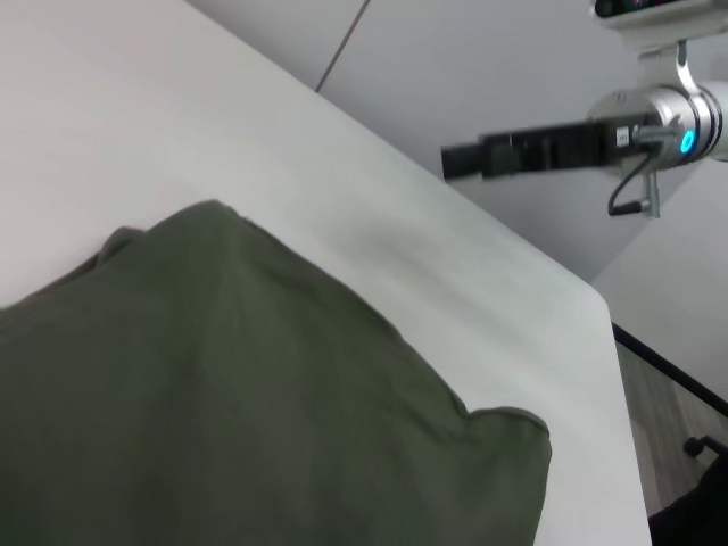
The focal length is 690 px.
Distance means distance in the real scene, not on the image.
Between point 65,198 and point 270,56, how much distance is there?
1.556 feet

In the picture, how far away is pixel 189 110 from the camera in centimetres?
54.1

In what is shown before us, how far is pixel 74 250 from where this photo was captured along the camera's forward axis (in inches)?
13.43

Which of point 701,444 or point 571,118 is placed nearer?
point 571,118

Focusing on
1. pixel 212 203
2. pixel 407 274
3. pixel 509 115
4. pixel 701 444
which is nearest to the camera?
pixel 212 203

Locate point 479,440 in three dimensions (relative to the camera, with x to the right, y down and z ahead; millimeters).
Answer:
(63, 84, 360)

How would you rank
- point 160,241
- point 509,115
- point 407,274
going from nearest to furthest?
point 160,241 → point 407,274 → point 509,115

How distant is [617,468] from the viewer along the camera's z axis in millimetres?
469

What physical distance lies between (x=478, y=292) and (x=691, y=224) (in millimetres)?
2365

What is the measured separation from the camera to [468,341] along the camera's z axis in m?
0.493

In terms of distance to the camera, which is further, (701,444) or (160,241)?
(701,444)

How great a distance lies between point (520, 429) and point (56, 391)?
24.9 cm

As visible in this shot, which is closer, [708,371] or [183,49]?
[183,49]

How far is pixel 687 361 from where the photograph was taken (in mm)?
2880

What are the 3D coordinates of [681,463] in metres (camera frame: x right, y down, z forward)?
(1.124, 0.641, 2.422)

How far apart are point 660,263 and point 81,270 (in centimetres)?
274.3

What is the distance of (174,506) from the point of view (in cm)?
22.1

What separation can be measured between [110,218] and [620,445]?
37.4 centimetres

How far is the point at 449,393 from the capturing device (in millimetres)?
383

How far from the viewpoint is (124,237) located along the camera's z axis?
1.089 feet

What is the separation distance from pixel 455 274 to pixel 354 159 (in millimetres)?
160

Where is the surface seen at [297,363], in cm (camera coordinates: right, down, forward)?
(-2.7, 3.8, 31.1)

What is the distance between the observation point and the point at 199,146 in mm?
503
